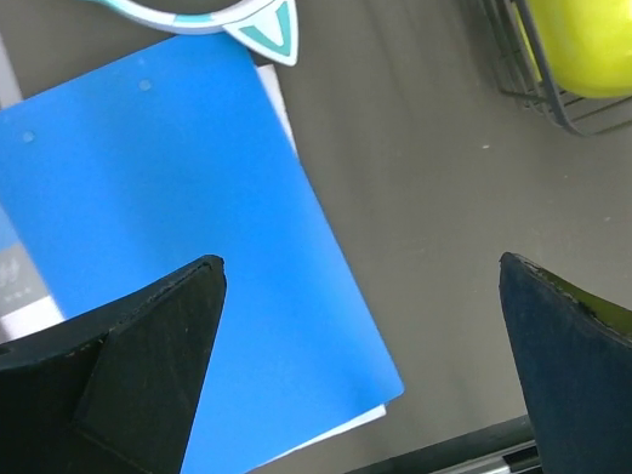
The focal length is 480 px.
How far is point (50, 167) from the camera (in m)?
0.33
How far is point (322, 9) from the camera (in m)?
0.34
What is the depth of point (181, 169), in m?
0.34
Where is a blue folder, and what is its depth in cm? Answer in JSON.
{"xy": [152, 163], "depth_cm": 33.4}
